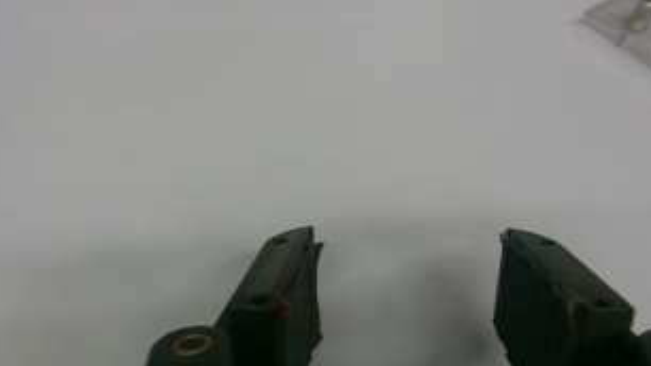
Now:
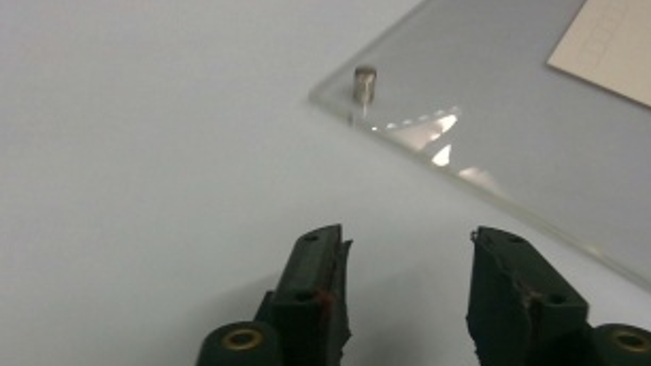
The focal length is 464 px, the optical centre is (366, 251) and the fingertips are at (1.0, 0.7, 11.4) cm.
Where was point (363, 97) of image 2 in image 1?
[637, 25]
